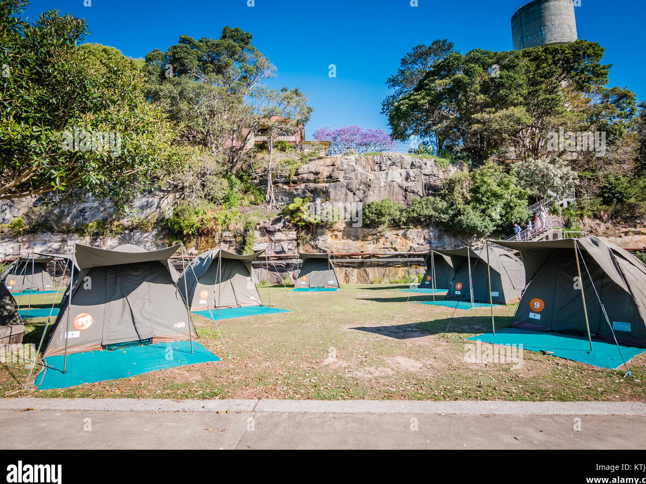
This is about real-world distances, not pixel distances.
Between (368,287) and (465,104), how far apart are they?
1783cm

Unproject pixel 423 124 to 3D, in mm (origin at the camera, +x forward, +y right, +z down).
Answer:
(28977, 8957, -10524)

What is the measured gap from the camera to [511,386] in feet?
14.5

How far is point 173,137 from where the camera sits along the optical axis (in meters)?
9.31

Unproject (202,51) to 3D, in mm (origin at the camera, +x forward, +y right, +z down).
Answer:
(29965, -10867, -17241)

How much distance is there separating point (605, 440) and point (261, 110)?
2795cm

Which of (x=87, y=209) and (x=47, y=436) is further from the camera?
(x=87, y=209)

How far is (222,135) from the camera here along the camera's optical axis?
90.9 feet

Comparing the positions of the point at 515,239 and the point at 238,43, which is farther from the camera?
the point at 238,43

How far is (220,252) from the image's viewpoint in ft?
34.6

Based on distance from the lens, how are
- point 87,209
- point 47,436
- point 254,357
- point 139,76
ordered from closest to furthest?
1. point 47,436
2. point 254,357
3. point 139,76
4. point 87,209

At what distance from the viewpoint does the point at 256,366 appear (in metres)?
5.62

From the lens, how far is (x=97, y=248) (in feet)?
19.4

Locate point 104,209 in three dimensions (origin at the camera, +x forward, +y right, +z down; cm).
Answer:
(2597, -1690, -256)

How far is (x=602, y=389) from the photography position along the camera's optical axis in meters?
4.24

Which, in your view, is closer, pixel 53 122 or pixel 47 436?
pixel 47 436

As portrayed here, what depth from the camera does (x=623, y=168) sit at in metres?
25.6

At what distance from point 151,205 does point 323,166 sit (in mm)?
13833

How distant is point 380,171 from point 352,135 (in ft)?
32.6

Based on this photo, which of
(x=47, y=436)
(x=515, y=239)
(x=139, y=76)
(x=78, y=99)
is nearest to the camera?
(x=47, y=436)

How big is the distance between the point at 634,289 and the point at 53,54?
12.4 m

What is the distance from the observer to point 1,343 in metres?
6.57

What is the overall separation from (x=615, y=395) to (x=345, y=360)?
3731 mm
